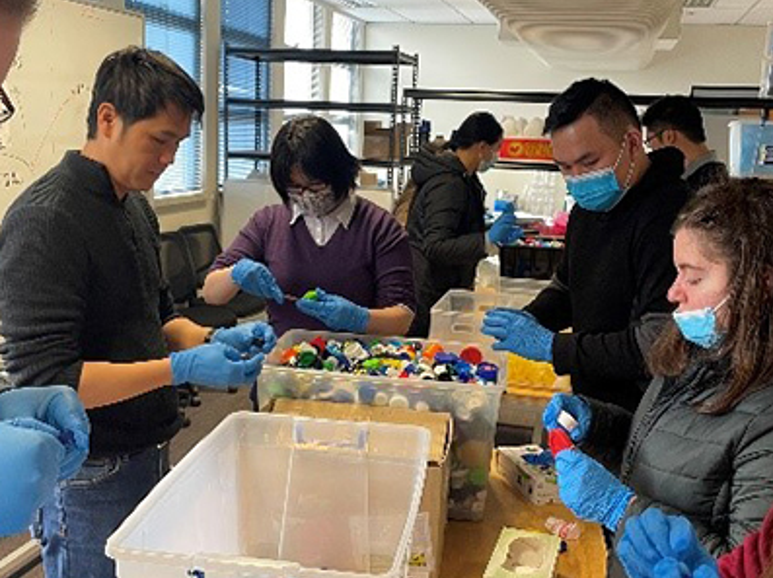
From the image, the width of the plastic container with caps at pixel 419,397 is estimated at 0.42 m.
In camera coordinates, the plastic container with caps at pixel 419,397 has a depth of 2.22 m.
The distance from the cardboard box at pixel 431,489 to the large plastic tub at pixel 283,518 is 0.24 m.
